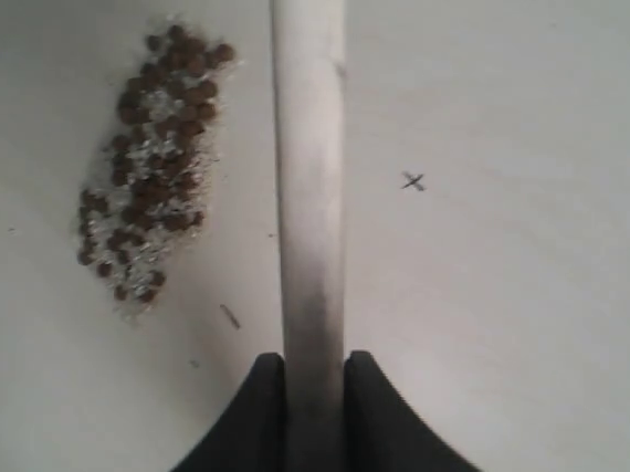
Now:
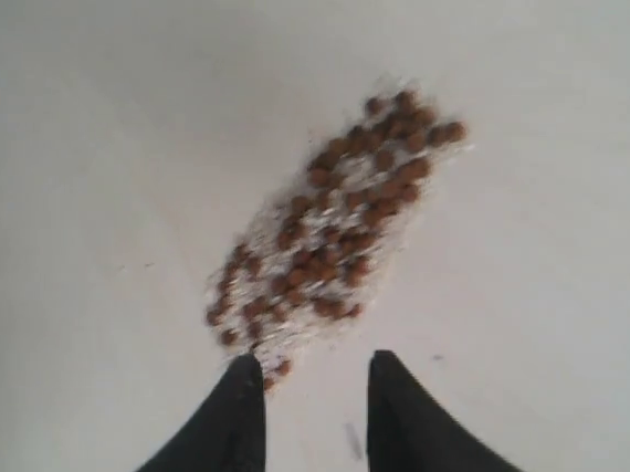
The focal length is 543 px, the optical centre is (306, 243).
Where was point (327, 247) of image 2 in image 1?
[156, 172]
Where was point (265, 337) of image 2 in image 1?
[134, 260]
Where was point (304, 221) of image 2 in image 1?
[130, 156]
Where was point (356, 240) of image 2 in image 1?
[177, 161]
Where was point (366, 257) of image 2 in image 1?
[190, 173]
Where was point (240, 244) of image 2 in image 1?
[84, 190]
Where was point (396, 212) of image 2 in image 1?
[201, 131]
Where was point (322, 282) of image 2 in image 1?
[162, 203]
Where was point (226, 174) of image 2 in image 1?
[49, 132]
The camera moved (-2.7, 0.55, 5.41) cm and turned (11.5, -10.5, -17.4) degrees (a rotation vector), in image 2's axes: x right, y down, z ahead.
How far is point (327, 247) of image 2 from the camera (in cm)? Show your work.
Match in image 1: (156, 172)
Lens distortion: small
Corrected for the turn = (156, 172) rotated by (-11.5, 10.5, 17.4) degrees = (270, 255)
Shift in x = 270 - 327 = -57 px
Pixels from centre = 270 - 306 = -36 px
Depth = (focal length · move right - pixels from centre · move ahead) / shift = (543 · (-2.7) - (-36) · 5.41) / (-57) = (-1466.1 - (-194.76)) / (-57) = -1271.34 / (-57) = 22.3 cm
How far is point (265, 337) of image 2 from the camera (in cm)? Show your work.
Match in image 1: (134, 260)
Lens distortion: small
Corrected for the turn = (134, 260) rotated by (-11.5, 10.5, 17.4) degrees = (222, 330)
Shift in x = 222 - 265 = -43 px
Pixels from centre = 222 - 306 = -84 px
Depth = (focal length · move right - pixels from centre · move ahead) / shift = (543 · (-2.7) - (-84) · 5.41) / (-43) = (-1466.1 - (-454.44)) / (-43) = -1011.66 / (-43) = 23.5 cm
